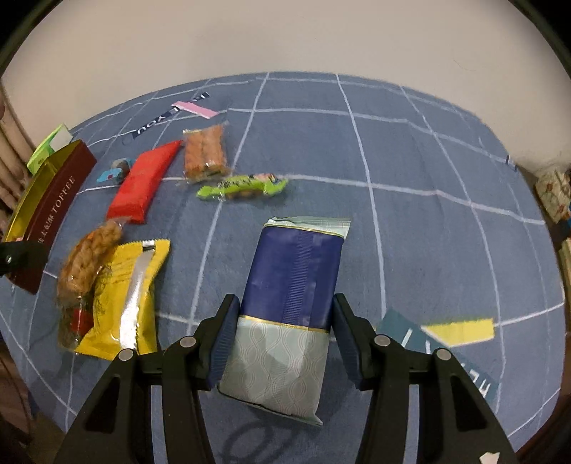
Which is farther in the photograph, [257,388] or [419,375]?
[257,388]

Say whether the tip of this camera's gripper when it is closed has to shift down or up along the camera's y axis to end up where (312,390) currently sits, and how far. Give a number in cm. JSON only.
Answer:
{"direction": "down", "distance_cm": 3.5}

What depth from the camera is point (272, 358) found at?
9.6cm

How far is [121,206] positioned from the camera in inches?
6.50

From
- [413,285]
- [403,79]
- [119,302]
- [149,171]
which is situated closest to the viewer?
[119,302]

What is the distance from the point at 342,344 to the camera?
9.1 centimetres

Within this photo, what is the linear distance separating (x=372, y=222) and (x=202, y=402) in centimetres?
17.4

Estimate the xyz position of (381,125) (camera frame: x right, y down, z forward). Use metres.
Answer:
(0.120, -0.145, 0.224)

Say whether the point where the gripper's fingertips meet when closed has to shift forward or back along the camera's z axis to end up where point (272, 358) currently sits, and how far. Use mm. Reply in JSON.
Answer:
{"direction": "back", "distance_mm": 33}

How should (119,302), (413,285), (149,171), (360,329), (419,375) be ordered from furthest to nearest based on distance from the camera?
(149,171) > (413,285) > (119,302) > (360,329) > (419,375)

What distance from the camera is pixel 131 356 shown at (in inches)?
2.39

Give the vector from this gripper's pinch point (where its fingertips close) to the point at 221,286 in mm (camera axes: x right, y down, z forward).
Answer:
(-44, -8, 11)

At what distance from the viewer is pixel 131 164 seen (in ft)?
0.654

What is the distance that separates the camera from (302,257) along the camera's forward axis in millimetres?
122

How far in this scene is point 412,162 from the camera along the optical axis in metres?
0.192

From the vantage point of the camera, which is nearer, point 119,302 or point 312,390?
point 312,390

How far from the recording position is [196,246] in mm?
155

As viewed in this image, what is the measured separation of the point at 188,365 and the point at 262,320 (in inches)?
1.83

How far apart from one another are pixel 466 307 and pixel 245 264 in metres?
0.173

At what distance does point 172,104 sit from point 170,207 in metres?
0.252

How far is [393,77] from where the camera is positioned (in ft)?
0.952

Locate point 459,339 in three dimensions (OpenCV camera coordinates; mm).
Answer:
(127, 70, 110)

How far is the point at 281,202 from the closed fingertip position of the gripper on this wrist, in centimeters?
8.0

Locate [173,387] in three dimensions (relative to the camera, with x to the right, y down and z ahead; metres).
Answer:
(-0.035, 0.045, 0.051)

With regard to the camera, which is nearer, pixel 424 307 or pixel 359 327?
pixel 359 327

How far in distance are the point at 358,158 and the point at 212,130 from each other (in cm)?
15.2

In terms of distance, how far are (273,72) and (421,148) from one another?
0.964ft
